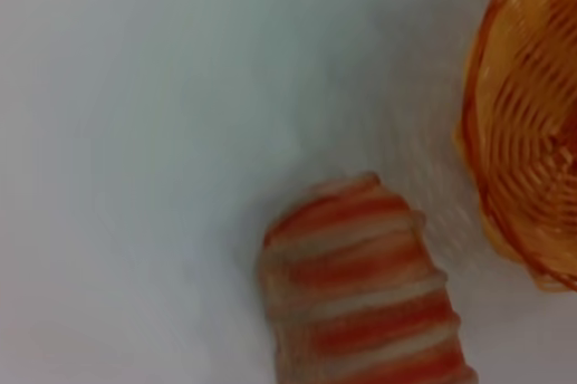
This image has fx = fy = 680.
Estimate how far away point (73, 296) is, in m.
0.233
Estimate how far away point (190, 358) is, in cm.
23.5
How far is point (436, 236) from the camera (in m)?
0.262
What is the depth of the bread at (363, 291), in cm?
22.9
